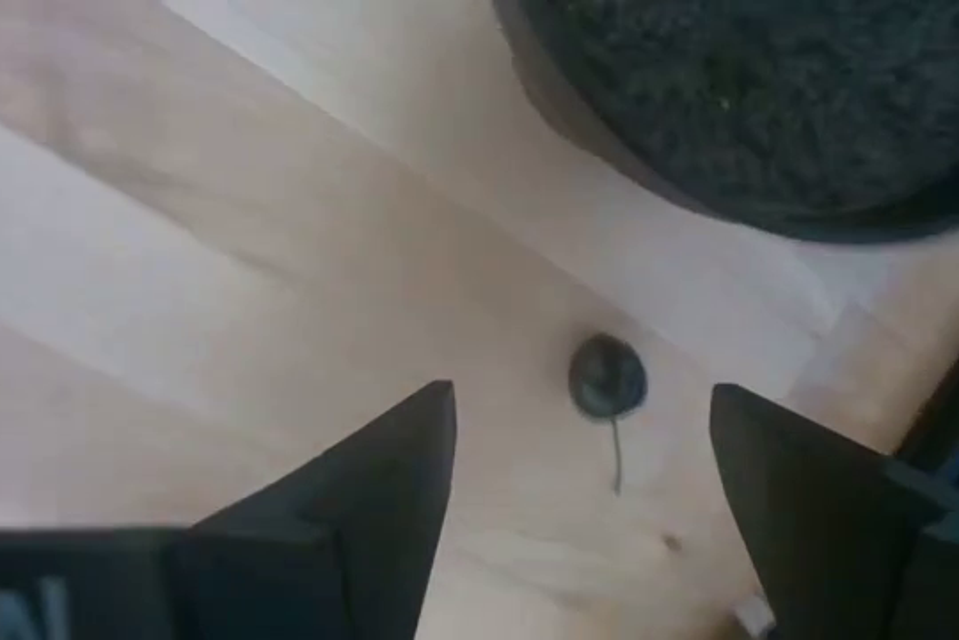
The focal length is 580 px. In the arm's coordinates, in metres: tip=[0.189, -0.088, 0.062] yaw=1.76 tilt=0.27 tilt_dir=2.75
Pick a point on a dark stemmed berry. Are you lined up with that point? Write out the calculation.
Dark stemmed berry: at (606, 377)
Spot straight below the gripper: (542, 341)
Error right in the picture ~ 0.020 m
Error up in the picture ~ -0.012 m
Picture right, in the arm's axes = (cos(yaw), sin(yaw)) = (cos(1.76), sin(1.76)) = (-0.188, 0.982)
Picture up, in the arm's axes = (-sin(yaw), cos(yaw)) = (-0.982, -0.188)
Move = error right * picture right + error up * picture up = 0.020 * (-0.188, 0.982) + (-0.012) * (-0.982, -0.188) = (0.008, 0.022) m
Goal = tip + move = (0.189, -0.088) + (0.008, 0.022) = (0.197, -0.066) m
Length of the move = sqrt(0.008**2 + 0.022**2) = 0.023 m
Lined up (within 0.02 m)? 0.023 >= 0.02, so no
